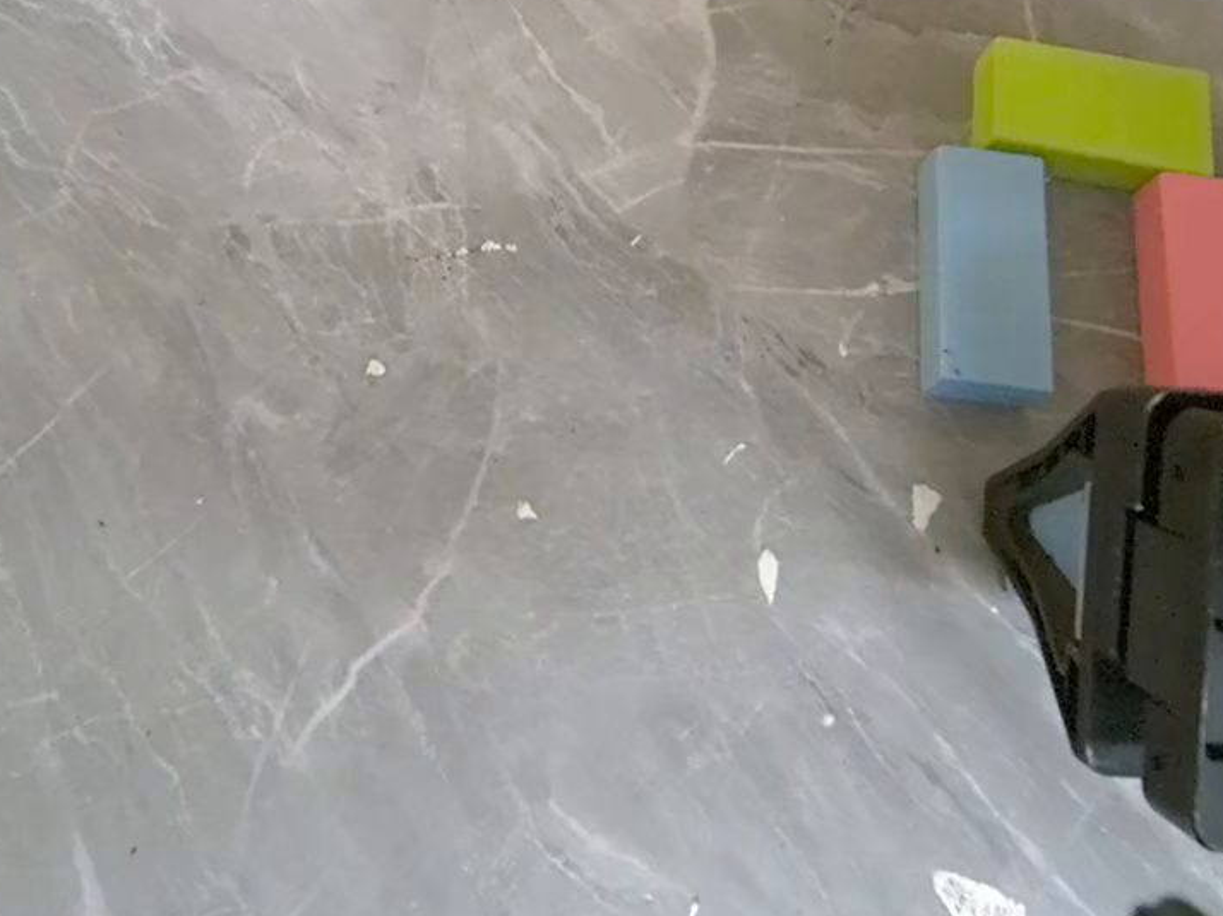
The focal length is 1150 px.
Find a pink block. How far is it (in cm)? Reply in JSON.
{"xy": [1213, 339], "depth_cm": 28.7}
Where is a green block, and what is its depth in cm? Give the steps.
Location: (1110, 118)
Endpoints: (974, 98), (1210, 138)
Apparent size = √((1210 - 974)² + (138 - 98)²) = 239 px
Actual size ≈ 6.4 cm
Depth = focal length · actual size / apparent size = 1150 · 6.4 / 239 = 30.8 cm
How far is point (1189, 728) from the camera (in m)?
0.178
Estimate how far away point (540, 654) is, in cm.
26.9
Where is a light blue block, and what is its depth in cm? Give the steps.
Location: (985, 190)
Endpoints: (981, 150), (988, 403)
Apparent size = √((988 - 981)² + (403 - 150)²) = 253 px
Actual size ≈ 6.3 cm
Depth = focal length · actual size / apparent size = 1150 · 6.3 / 253 = 28.6 cm
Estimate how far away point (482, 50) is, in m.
0.317
